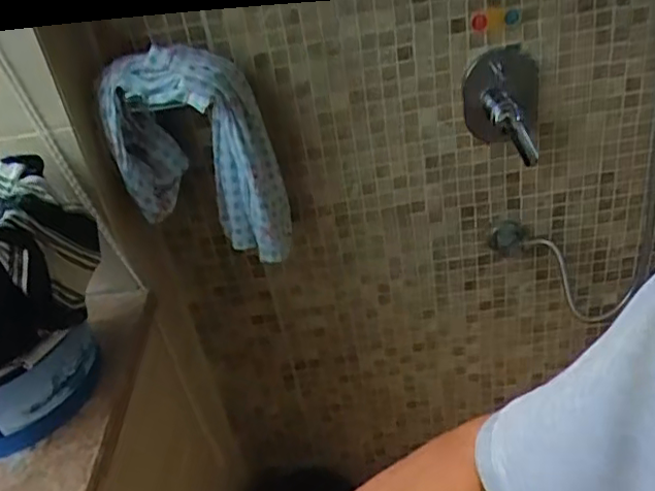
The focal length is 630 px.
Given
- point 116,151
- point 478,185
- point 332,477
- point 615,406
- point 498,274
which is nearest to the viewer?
point 615,406

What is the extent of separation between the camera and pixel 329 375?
1.26m

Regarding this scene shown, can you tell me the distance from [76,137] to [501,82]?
582mm

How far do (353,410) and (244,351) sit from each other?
275 mm

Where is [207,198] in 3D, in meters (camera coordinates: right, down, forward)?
(-0.190, -0.074, 0.997)

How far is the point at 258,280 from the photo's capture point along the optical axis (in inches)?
43.33

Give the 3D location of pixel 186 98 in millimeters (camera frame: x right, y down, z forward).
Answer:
(-170, -177, 757)

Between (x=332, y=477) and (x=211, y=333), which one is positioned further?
(x=332, y=477)

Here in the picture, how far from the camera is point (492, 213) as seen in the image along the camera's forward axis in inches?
41.84

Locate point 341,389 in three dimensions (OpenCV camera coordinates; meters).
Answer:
(0.029, 0.294, 1.282)

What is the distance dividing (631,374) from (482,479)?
147 mm

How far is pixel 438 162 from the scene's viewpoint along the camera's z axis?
1.00 meters

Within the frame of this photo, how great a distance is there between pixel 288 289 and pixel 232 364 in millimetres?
217

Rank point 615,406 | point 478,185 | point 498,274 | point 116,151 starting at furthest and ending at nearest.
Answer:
point 498,274, point 478,185, point 116,151, point 615,406

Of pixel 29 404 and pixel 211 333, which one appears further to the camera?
pixel 211 333

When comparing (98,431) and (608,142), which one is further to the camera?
(608,142)

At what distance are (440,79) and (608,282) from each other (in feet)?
1.72

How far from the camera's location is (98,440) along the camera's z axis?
0.70 meters

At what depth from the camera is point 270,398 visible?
129.7 cm

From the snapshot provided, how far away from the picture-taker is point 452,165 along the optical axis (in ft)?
3.29

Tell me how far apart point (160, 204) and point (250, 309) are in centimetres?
32.1

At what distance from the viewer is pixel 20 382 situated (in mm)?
663

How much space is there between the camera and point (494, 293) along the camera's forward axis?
1168 millimetres
